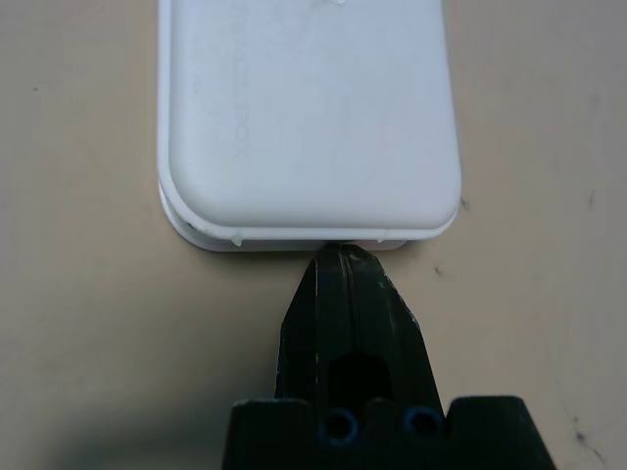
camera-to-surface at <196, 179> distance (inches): 4.3
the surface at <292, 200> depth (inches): 4.5
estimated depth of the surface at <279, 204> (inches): 4.4
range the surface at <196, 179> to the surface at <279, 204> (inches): 1.0
